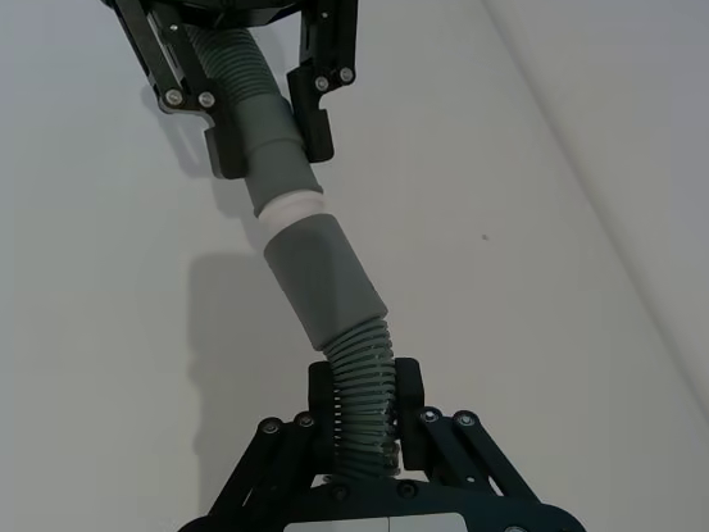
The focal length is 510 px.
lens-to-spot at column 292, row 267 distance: 15.3cm
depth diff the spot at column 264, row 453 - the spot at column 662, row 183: -31.1cm
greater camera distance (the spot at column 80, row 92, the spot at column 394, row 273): The spot at column 394, row 273
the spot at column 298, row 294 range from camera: 15.2cm
